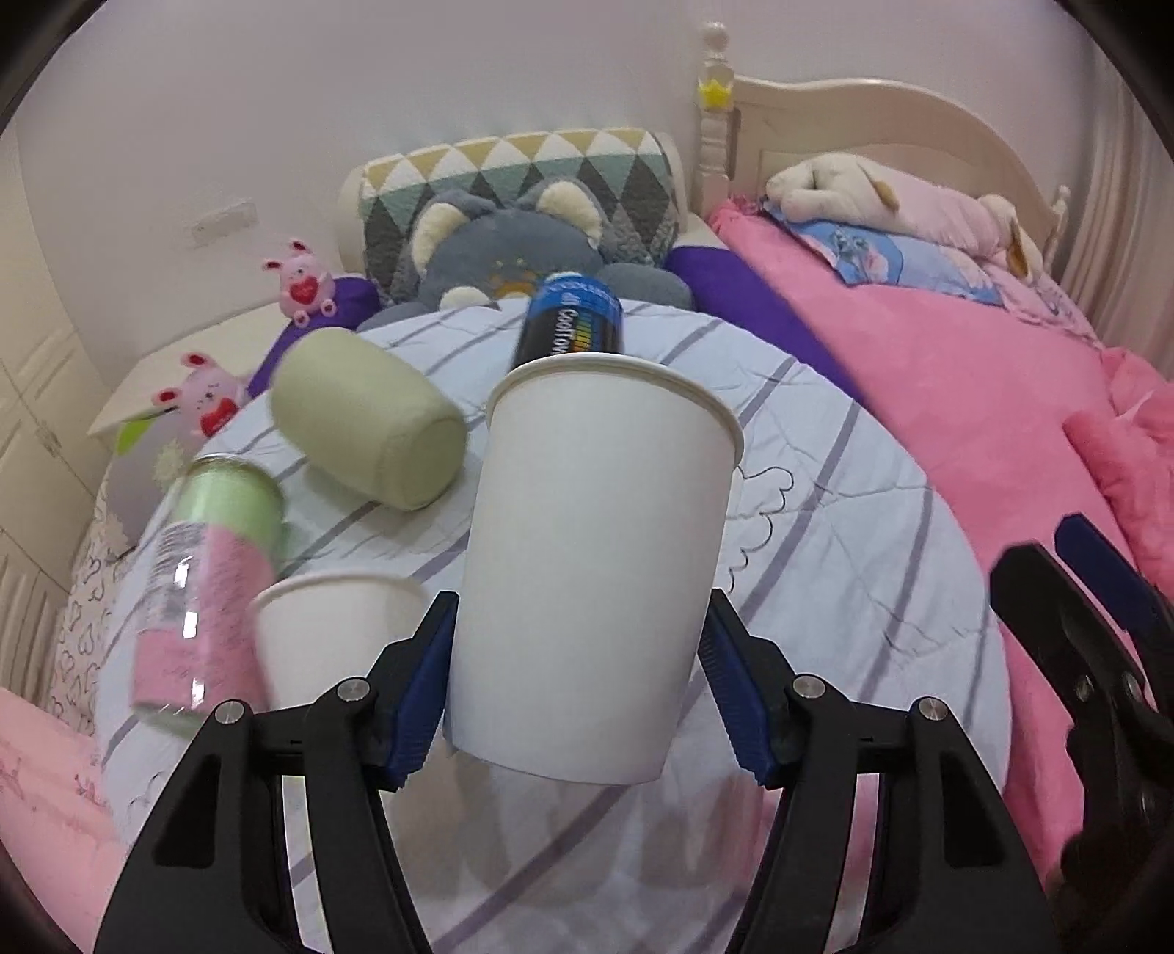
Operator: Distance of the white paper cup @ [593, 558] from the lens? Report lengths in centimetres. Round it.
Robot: 9 centimetres
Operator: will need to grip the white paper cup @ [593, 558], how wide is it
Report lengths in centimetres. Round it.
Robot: 6 centimetres
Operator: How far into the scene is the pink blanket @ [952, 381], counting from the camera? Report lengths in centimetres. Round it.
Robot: 51 centimetres
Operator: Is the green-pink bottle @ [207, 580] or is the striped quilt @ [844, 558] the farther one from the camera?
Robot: The striped quilt
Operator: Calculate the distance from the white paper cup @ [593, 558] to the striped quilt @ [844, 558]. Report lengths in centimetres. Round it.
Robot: 17 centimetres
